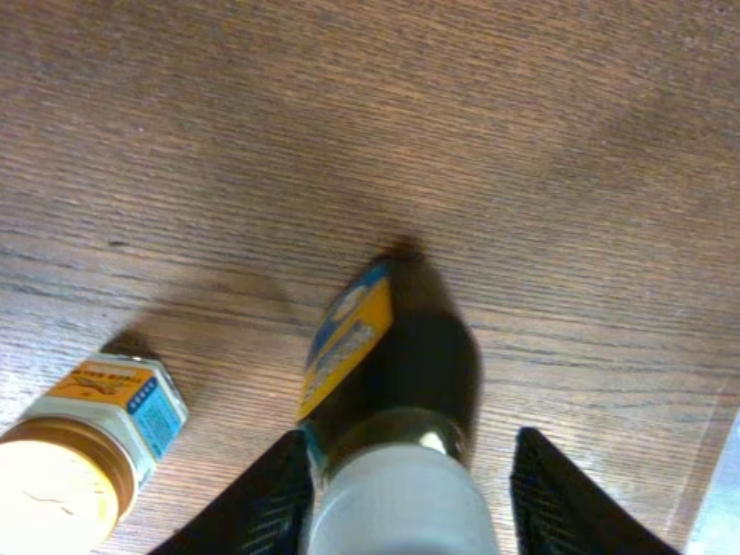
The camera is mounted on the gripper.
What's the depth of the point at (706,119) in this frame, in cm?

15.5

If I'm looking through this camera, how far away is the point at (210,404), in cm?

18.8

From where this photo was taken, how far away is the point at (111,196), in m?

0.167

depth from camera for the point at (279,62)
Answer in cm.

15.5

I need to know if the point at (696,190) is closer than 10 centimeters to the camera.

No.

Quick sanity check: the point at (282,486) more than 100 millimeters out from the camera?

No.

